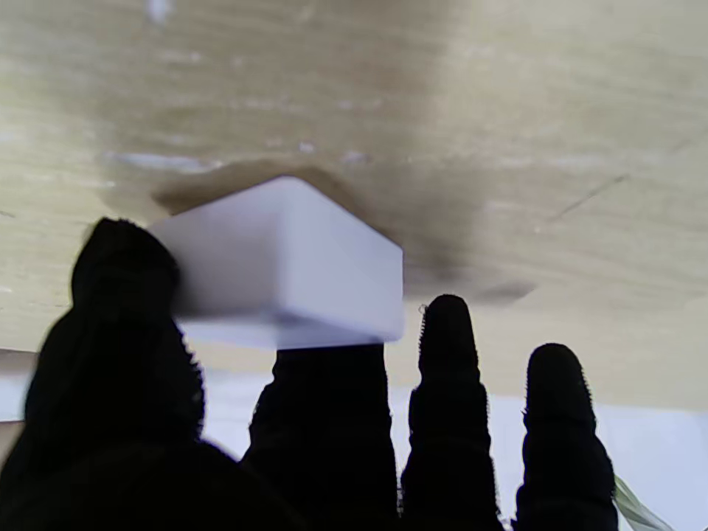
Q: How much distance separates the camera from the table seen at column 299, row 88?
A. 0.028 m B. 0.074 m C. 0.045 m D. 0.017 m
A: B
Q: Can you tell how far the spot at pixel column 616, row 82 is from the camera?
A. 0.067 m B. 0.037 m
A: A
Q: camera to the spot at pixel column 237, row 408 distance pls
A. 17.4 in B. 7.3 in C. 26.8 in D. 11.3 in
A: A
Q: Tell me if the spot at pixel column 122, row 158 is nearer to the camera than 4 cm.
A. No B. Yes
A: A
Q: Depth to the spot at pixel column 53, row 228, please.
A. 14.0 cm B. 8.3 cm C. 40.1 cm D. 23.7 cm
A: A
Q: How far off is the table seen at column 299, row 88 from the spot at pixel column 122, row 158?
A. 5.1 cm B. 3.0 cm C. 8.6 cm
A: A
